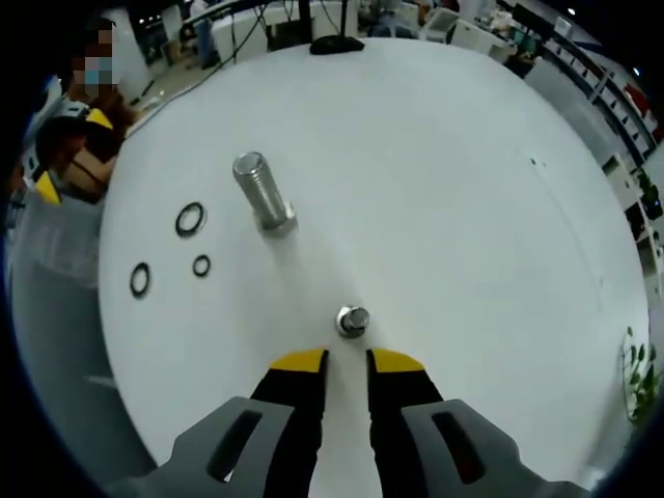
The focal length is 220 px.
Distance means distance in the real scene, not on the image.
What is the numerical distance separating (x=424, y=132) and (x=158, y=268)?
302 millimetres

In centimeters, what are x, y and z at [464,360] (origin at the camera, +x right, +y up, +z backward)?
(9.0, -7.7, -12.7)

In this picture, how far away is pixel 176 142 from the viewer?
208 mm

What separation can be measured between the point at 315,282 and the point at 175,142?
0.897 ft

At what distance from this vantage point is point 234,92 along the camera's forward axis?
243 mm

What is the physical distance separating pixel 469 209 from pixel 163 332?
0.285 meters

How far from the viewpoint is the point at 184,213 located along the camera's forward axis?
0.551 ft

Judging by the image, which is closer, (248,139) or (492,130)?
(248,139)

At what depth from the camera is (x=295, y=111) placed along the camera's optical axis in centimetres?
21.4

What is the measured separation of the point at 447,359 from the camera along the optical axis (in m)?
0.128

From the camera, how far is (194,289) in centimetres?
14.4

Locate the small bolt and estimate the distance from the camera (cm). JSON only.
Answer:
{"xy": [354, 319], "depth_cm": 12.9}

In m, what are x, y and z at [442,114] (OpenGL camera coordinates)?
(0.132, 0.179, -0.219)

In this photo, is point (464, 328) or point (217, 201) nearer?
point (464, 328)

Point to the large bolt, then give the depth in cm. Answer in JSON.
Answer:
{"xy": [261, 193], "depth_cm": 11.7}

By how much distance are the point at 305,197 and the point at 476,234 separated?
5.78 inches

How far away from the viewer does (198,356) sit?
12.7cm

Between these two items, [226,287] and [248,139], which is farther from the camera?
[248,139]

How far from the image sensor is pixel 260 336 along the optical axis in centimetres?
13.4
